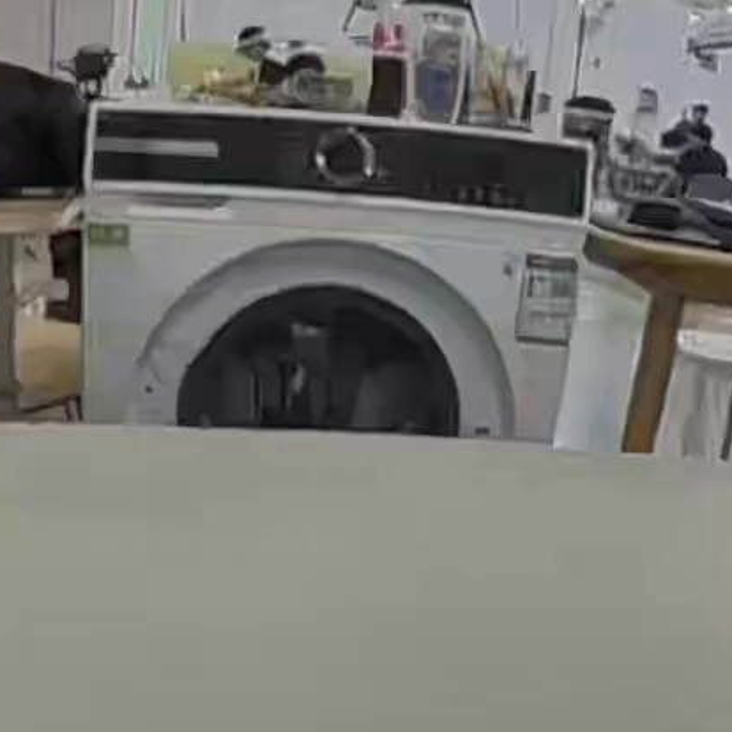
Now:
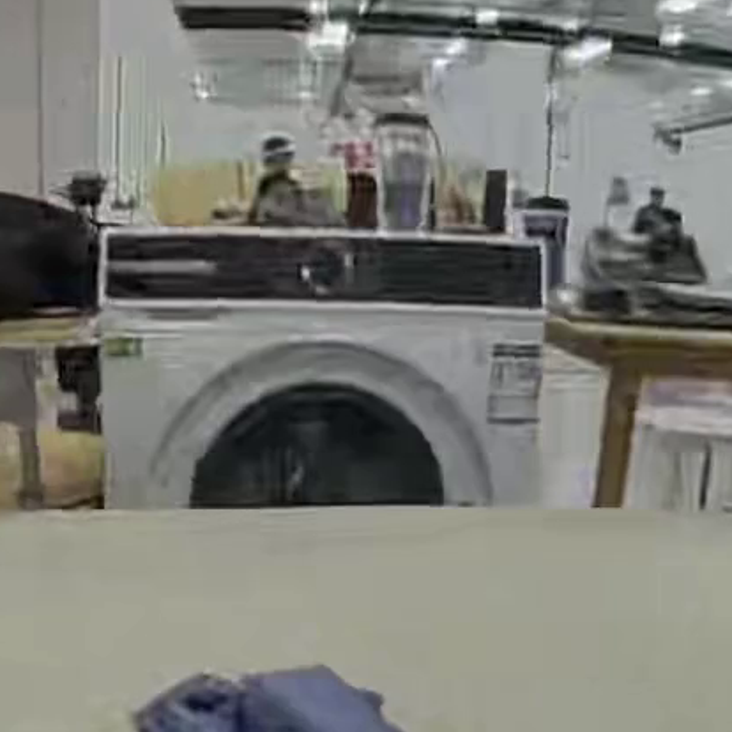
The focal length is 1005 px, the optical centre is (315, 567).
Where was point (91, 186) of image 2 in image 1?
[96, 61]
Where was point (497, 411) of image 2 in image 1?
[526, 327]
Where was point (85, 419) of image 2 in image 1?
[70, 310]
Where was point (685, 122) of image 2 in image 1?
[720, 38]
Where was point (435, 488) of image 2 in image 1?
[450, 408]
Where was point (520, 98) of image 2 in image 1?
out of view
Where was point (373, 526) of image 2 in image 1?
[390, 462]
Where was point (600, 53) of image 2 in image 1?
out of view
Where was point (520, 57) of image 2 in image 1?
out of view
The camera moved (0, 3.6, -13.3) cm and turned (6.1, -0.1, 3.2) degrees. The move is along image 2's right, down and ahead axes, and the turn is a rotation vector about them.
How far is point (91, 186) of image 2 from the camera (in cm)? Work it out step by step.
In image 1: (96, 61)
Lens distortion: too large to triangulate
Depth ≈ 245.7 cm
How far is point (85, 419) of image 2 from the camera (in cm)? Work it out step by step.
In image 1: (70, 310)
Lens distortion: too large to triangulate
Depth ≈ 136.3 cm
